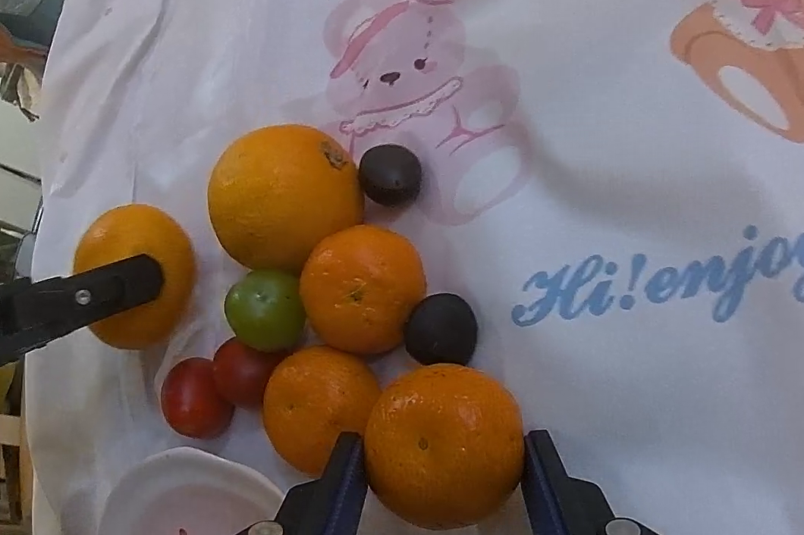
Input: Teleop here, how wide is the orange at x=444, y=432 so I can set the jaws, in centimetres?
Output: Roughly 3.9 cm.
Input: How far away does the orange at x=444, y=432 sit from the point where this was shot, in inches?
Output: Roughly 4.1 in.
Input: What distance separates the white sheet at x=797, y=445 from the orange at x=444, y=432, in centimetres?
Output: Roughly 9.3 cm.
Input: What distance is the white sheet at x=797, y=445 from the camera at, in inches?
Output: Roughly 3.7 in.
